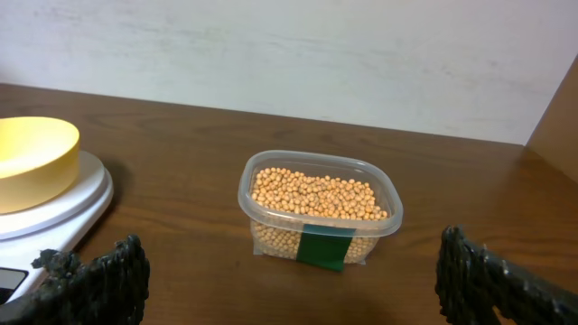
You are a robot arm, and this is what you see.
Please say if the white scale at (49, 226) is on the left or right of the tool.
Answer: left
What is the depth gap between the gripper fingertips and the pale yellow bowl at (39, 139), along the approach direction only (millimeters)?
Answer: ~223 mm
The pale yellow bowl left of the gripper? Write 1 for yes and 0 for no.
Answer: 1
Is the gripper going to be short of the white scale even after moving 70 mm in the direction it points? Write 1 for yes and 0 for no.
Answer: 1
